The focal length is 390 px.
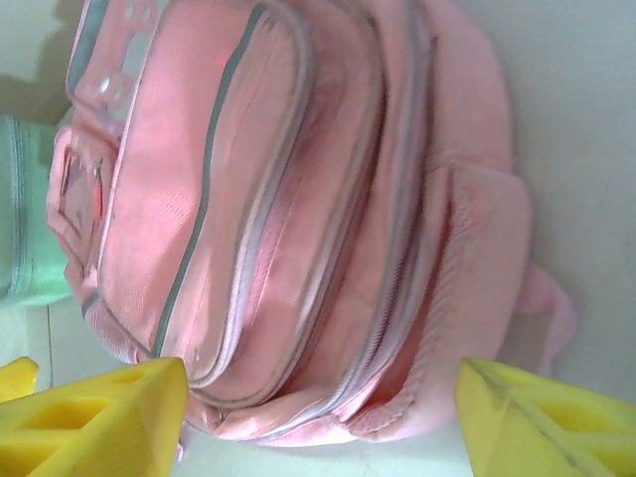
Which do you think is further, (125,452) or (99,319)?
(99,319)

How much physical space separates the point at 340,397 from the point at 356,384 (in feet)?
0.04

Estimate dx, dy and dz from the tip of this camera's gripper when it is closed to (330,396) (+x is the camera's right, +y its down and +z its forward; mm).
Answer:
(5, 40, 88)

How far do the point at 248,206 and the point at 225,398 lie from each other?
4.83 inches

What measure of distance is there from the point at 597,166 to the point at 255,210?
15.2 centimetres

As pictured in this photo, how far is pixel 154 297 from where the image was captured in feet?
0.82

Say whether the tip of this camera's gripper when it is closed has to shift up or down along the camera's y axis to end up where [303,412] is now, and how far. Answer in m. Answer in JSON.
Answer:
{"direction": "down", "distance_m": 0.050}

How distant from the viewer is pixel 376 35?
0.571 feet

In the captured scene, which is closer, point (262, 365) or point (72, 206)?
point (262, 365)

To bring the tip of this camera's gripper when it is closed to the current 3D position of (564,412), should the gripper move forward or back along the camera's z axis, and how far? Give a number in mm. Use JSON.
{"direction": "back", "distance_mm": 22}

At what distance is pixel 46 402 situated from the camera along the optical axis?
0.229 feet

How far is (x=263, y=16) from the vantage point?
19.1 centimetres

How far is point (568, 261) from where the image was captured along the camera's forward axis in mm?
172

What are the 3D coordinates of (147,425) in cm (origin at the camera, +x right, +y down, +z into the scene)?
(-3.3, 3.7, 7.6)

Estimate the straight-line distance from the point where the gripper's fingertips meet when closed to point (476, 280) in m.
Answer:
0.09

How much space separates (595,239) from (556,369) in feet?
0.20

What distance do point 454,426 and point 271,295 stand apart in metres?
0.12

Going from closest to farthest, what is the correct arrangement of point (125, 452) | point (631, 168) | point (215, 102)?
1. point (125, 452)
2. point (631, 168)
3. point (215, 102)

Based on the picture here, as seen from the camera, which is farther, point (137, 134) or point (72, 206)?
point (72, 206)

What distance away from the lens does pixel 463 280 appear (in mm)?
159

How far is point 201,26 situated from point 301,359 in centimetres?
19.6

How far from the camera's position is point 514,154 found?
0.19 meters

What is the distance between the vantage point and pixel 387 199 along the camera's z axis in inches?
6.87

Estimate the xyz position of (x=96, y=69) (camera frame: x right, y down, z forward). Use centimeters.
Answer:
(-19.2, -14.9, 33.9)

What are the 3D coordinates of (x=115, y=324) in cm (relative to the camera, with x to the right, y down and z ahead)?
(-15.3, 6.6, 29.7)

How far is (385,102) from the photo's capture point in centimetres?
17.2

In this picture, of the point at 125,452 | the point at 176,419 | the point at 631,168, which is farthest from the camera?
the point at 631,168
